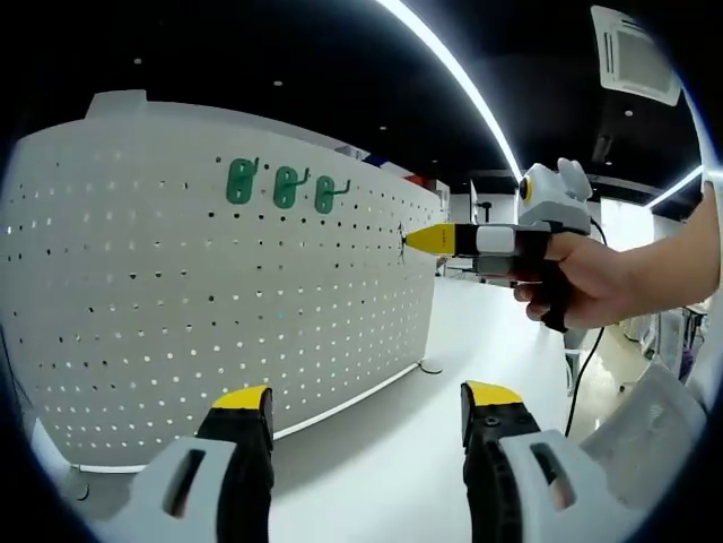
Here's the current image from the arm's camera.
What's the depth to the spot at pixel x=328, y=272, in inches? Leave out the unit.
11.4
What's the depth to the spot at pixel x=416, y=442, in inches? Leave out the unit.
10.7
What's the depth to the spot at pixel x=550, y=391, in inches? Leave out the unit.
13.5
What's the depth to the spot at pixel x=298, y=154, in inches? Leave out the unit.
9.1
